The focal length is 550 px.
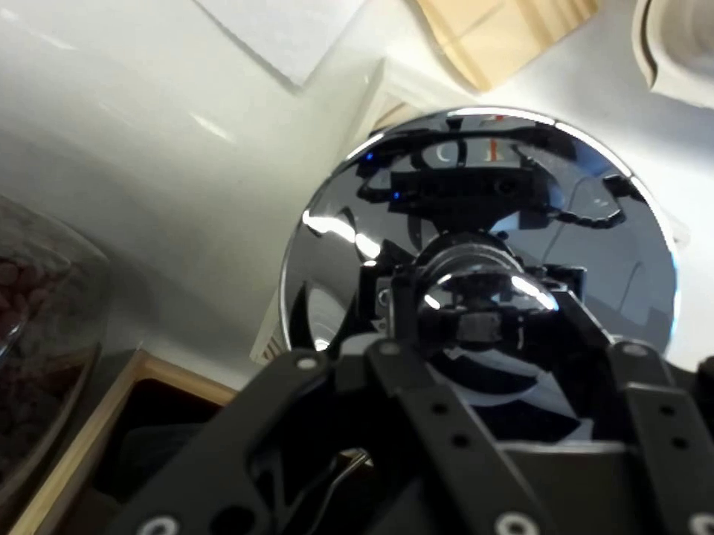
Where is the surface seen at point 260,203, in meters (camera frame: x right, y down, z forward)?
(-0.047, -0.032, 0.270)

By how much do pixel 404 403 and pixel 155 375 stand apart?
24.4cm

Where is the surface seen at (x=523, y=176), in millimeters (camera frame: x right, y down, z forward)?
(54, -29, 174)

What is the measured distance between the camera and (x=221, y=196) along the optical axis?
0.885ft

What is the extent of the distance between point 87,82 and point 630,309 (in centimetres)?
24.2

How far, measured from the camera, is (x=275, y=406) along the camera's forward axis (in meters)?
0.104

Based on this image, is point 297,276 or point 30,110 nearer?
point 297,276

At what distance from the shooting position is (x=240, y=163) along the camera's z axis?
26.1 cm

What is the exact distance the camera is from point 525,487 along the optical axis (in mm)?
75

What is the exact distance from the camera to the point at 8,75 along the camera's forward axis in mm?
248

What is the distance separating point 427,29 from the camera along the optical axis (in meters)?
0.227

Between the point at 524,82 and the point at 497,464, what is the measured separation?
197 mm

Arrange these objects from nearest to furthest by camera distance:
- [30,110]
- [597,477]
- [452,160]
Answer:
1. [597,477]
2. [452,160]
3. [30,110]

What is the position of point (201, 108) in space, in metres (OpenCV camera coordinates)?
(-0.070, -0.072, 0.249)

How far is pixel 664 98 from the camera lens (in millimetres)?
236

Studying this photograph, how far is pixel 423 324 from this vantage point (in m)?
0.157

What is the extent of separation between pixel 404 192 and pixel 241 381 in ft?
0.623

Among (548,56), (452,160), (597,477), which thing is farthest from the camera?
(548,56)

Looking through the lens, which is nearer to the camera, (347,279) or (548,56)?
(347,279)

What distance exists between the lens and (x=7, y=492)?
21.1cm

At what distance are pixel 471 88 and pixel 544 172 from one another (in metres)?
0.081

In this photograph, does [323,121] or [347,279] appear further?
[323,121]

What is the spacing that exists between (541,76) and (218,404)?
23.8 centimetres
